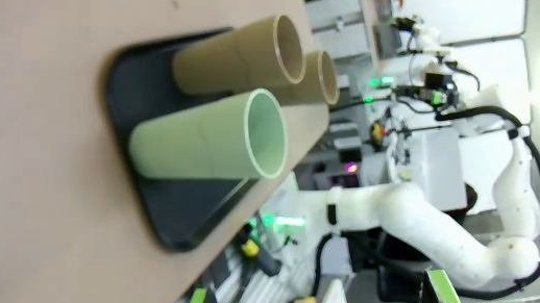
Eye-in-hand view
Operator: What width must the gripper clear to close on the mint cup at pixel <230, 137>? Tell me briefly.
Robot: It's about 7.2 cm across.
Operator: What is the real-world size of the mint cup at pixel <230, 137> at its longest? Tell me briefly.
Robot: That's around 17.2 cm.
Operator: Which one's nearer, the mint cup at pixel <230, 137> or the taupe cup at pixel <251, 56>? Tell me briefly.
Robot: The mint cup sits closer.
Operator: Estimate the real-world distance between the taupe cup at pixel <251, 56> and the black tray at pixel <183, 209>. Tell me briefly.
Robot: 21.3 cm
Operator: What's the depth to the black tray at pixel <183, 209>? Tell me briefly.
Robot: About 47.4 cm.
